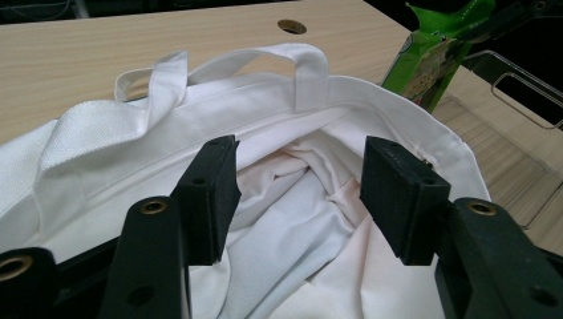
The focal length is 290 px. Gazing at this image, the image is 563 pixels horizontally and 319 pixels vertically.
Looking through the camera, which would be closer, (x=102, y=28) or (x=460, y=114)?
(x=102, y=28)

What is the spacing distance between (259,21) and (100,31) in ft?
0.74

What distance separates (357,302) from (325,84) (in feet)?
0.51

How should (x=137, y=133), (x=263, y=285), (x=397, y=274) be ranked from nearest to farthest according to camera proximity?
(x=137, y=133), (x=263, y=285), (x=397, y=274)

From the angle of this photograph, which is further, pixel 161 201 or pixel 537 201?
pixel 537 201

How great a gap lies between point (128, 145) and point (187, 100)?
53mm

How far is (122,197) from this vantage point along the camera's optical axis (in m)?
0.16

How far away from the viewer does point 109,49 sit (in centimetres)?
33.7

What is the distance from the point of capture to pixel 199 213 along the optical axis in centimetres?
7.9

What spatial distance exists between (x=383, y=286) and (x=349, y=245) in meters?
0.04

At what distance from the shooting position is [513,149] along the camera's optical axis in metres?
0.38

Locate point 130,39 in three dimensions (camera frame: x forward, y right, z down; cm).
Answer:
(35.8, -18.8, -15.1)

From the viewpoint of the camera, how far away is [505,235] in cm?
6.2

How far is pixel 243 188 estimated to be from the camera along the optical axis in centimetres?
22.8

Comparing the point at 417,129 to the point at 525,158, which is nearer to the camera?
the point at 417,129

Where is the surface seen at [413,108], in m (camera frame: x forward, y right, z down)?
(0.200, 0.092, -0.036)

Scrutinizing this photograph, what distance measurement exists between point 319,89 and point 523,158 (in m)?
0.33

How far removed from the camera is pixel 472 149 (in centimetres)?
36.1

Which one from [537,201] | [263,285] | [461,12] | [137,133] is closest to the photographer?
[137,133]

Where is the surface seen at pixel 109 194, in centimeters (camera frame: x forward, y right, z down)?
(15.5, -9.3, 1.9)

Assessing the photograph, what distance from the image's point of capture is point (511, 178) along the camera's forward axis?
1.112 ft

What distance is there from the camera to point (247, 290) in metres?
0.18

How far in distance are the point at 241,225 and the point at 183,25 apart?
0.32 meters
